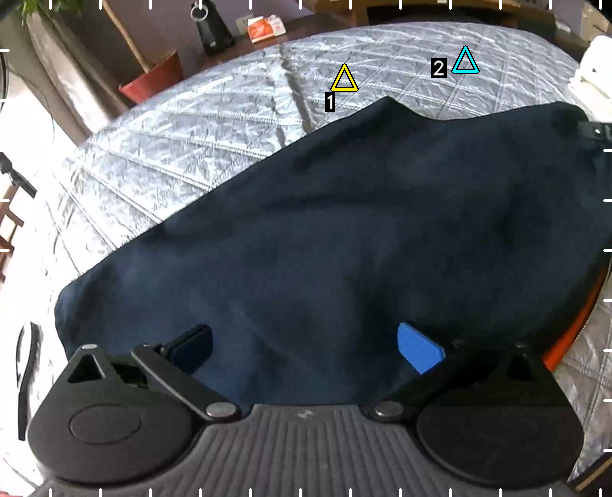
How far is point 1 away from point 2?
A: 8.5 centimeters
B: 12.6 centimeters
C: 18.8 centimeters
C
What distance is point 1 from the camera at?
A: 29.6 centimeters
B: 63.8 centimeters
A
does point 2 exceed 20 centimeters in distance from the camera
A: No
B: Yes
B
